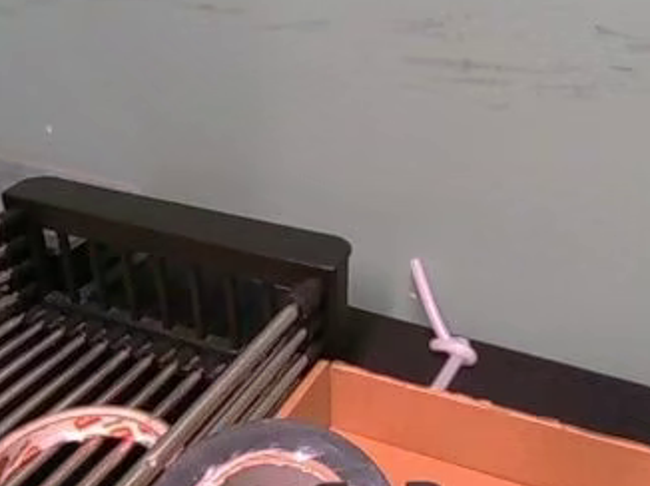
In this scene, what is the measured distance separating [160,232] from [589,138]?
8.81 inches

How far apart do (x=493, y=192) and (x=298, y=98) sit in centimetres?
12.7

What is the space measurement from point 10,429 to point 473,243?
0.264 meters

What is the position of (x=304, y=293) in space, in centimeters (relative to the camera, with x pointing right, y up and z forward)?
(-0.9, -2.4, 36.1)

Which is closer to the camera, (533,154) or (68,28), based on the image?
(533,154)

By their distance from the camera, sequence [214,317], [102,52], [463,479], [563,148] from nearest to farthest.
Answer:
[463,479] < [563,148] < [214,317] < [102,52]

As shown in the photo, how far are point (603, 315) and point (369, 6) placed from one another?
0.210 meters

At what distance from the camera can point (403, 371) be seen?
0.441 m

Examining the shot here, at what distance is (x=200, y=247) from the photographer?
0.401 m

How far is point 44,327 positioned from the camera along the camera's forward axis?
0.468 metres

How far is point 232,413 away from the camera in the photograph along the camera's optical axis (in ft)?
1.049

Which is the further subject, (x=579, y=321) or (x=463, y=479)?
(x=579, y=321)

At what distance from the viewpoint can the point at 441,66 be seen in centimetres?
41.2

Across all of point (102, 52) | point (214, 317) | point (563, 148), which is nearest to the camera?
point (563, 148)

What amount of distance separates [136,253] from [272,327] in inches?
4.95

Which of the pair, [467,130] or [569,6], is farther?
[467,130]

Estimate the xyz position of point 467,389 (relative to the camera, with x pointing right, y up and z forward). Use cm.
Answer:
(7.8, -8.0, 42.5)

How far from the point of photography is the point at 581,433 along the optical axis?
33.6 cm

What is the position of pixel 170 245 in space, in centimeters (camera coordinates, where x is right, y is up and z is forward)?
(-8.0, -0.2, 41.1)

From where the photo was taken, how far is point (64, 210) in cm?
43.8

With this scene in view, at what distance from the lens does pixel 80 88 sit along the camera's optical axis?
1.795 ft

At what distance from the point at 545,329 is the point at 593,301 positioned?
0.035 m

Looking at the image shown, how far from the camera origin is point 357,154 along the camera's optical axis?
1.507ft
